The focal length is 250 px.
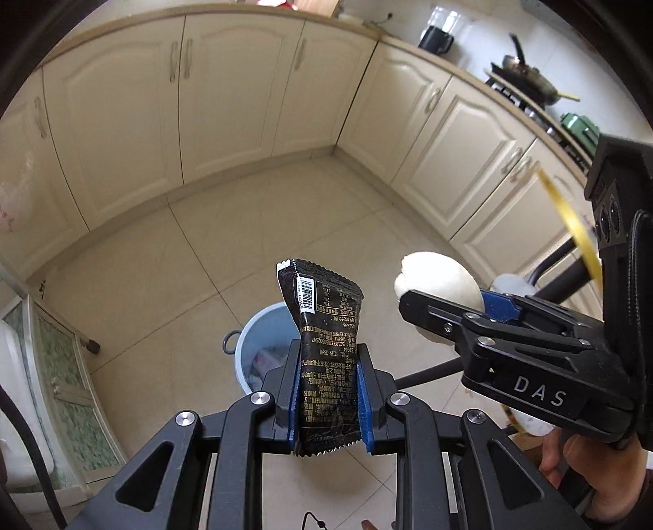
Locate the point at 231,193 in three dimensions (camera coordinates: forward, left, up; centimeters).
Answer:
(100.1, 42.0, 40.1)

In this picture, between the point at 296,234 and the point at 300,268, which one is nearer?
the point at 300,268

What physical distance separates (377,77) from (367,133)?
33.6 centimetres

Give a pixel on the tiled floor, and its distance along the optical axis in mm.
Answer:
(212, 244), 860 mm

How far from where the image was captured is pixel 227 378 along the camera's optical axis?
0.66 m

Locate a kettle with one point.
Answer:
[436, 39]

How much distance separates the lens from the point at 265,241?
3.039 ft

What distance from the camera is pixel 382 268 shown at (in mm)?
1014

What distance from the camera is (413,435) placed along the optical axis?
2.40 inches

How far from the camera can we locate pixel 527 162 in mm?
693

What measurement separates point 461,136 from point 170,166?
119.7 centimetres

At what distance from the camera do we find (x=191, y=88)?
539 millimetres

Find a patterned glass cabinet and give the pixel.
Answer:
(61, 367)

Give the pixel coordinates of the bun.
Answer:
(441, 277)

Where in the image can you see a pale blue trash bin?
[261, 334]

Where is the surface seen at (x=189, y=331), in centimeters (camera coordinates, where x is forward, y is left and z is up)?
(68.7, 42.4, -13.9)

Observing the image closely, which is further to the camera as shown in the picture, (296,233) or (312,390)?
(296,233)

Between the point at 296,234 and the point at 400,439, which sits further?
the point at 296,234

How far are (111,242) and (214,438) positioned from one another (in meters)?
1.08

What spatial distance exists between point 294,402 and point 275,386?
1.3 centimetres

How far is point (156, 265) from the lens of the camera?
0.75 meters

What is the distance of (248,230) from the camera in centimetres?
93.0

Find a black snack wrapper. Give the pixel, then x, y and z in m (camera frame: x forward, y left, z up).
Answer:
[322,326], at (0.108, 0.003, -0.017)
